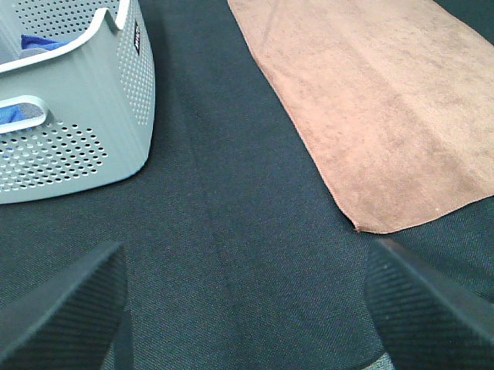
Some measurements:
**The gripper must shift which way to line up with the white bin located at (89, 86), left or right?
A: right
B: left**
B

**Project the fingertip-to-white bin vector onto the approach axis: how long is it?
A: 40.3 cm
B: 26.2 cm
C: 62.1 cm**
B

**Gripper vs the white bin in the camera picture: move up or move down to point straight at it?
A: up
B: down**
A

